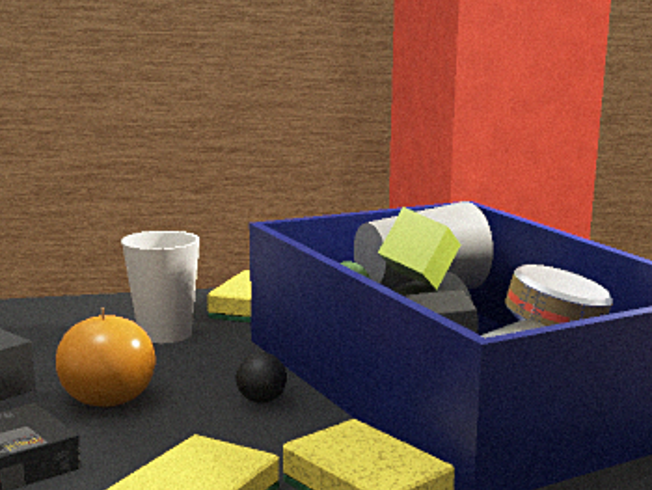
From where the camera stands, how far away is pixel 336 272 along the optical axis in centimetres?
81.9

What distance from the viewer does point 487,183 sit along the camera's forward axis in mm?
2549

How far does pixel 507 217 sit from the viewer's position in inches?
39.96

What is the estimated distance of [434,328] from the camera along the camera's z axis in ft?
2.27

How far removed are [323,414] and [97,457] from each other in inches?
7.21

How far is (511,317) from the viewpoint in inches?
40.40

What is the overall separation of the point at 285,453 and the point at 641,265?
360mm

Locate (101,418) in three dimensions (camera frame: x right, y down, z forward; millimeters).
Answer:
(-181, 141, 822)

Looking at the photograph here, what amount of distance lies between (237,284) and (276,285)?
0.17m

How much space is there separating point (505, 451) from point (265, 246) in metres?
0.35

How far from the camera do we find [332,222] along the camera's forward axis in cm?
100.2

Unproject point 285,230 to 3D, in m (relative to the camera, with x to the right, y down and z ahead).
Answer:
(-0.038, -0.014, 0.980)

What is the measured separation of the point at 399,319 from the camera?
28.96 inches

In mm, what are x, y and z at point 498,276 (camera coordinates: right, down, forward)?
(181, 33, 1039)

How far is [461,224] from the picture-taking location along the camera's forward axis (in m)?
0.97

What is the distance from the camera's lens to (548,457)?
2.289 feet
